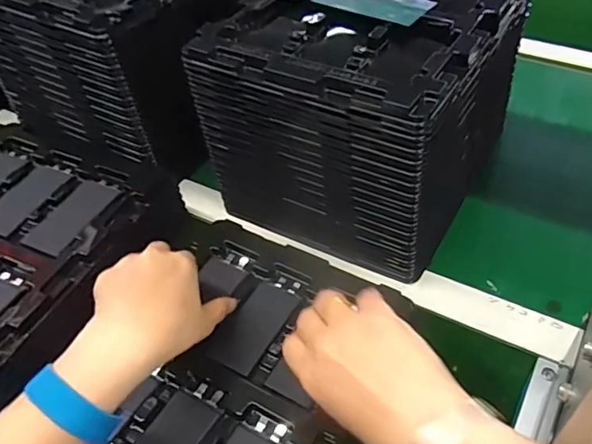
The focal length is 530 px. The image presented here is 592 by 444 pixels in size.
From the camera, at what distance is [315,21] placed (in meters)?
0.467

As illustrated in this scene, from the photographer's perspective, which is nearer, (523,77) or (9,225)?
(9,225)

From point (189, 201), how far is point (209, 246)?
0.067 meters

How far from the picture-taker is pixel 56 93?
576 mm

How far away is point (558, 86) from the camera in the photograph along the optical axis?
64.7 centimetres

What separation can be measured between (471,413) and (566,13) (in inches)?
34.99

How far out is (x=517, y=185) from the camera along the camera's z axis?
54.1cm

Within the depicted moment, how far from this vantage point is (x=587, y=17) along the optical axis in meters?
0.888

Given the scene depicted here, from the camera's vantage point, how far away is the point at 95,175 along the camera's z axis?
53.7 centimetres

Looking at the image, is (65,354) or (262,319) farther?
(262,319)

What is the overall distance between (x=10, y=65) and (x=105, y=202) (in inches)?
8.13

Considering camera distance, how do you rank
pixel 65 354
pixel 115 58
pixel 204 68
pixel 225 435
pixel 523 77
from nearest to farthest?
pixel 65 354, pixel 225 435, pixel 204 68, pixel 115 58, pixel 523 77

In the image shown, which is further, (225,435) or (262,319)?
(262,319)

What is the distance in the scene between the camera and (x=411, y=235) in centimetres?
44.5

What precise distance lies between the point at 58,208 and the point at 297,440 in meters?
0.303

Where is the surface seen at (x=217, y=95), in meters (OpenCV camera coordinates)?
(-0.064, -0.106, 0.458)

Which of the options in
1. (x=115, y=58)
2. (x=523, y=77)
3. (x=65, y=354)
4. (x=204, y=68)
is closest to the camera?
(x=65, y=354)

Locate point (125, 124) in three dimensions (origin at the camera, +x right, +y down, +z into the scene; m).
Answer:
(-0.165, -0.096, 0.546)

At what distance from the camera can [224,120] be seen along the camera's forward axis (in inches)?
18.54

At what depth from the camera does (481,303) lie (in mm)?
459

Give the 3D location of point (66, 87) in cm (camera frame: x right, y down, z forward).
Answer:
(-22.4, -13.2, 55.4)

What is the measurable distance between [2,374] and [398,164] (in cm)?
33.2

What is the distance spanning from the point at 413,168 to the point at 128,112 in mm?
289
